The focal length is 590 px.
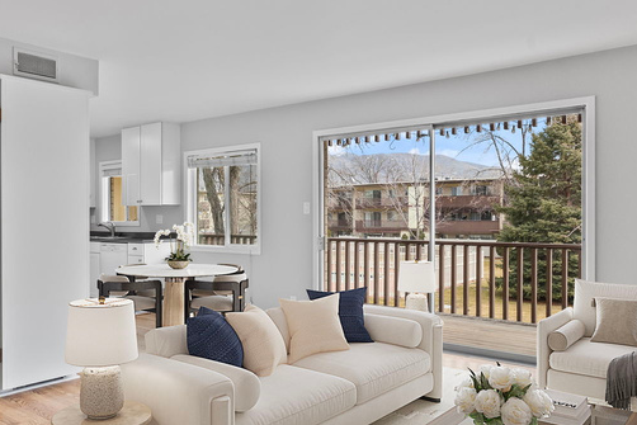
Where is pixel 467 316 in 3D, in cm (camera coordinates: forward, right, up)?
(667, 157, -114)

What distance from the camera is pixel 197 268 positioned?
17.3 feet

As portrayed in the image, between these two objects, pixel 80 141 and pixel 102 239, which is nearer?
pixel 80 141

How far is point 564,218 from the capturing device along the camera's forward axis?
6.64 m

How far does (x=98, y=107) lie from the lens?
20.7 feet

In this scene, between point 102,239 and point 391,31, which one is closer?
point 391,31

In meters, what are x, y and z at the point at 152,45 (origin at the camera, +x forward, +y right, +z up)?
(4.09, -1.20, 1.20)

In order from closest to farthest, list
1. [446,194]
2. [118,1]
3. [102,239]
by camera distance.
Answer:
[118,1] → [446,194] → [102,239]

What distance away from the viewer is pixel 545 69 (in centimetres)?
497

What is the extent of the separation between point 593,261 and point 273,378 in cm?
294

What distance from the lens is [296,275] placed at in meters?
6.46

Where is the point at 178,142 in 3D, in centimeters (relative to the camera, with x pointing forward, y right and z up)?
(748, -186, 91)

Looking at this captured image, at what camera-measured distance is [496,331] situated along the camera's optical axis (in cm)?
631

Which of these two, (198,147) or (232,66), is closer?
(232,66)

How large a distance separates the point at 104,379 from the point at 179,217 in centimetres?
554

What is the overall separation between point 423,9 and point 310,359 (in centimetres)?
216

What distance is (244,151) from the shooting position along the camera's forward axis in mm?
6907

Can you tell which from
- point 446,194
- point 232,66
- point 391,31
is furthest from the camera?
point 446,194

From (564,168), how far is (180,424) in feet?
18.0

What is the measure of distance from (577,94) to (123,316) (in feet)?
13.1

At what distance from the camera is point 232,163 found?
7029 millimetres

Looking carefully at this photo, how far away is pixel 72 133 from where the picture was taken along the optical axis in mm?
4153

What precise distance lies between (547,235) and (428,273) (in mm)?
2613
